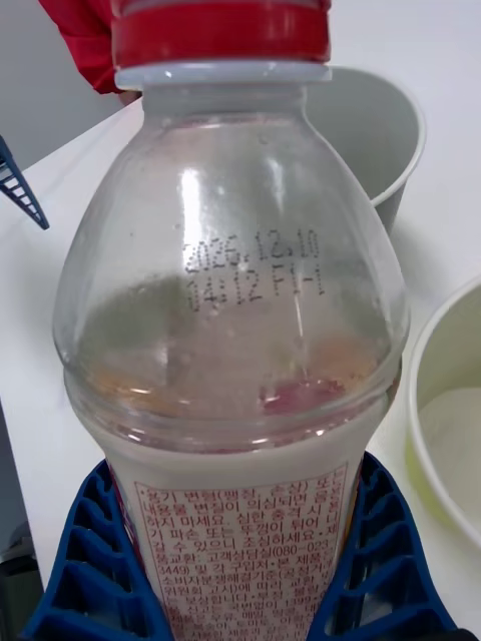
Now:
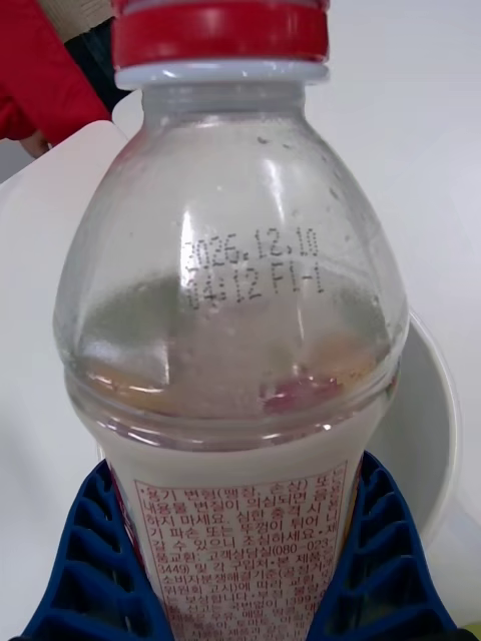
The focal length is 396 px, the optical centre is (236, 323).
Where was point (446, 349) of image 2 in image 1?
[454, 207]
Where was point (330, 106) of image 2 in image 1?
[375, 49]
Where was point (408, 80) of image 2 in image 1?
[444, 25]
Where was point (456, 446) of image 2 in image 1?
[422, 145]
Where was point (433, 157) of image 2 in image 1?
[458, 78]
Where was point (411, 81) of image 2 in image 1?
[447, 25]
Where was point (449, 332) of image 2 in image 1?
[458, 196]
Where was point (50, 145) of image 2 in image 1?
hidden
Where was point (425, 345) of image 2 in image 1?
[410, 104]
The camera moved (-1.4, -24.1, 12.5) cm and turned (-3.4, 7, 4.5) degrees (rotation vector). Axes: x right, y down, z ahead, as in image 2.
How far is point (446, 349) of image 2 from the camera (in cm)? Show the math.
Same point in image 1: (454, 207)
Lens distortion: small
With the camera's turn undone = (454, 207) rotated by (3.4, -7, -4.5) degrees = (388, 174)
Parallax in y = 174 - 349 = -175 px
Pixels from centre = 174 - 323 = -149 px
Depth = (focal length * move down - pixels from centre * move ahead) / parallax = (396 * (-24.1) - (-149) * 12.5) / (-175) = (-9543.6 - (-1862.5)) / (-175) = -7681.1 / (-175) = 43.9 cm
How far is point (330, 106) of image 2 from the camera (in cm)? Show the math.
Same point in image 1: (375, 49)
Lens distortion: too large to triangulate
Depth: about 59.1 cm
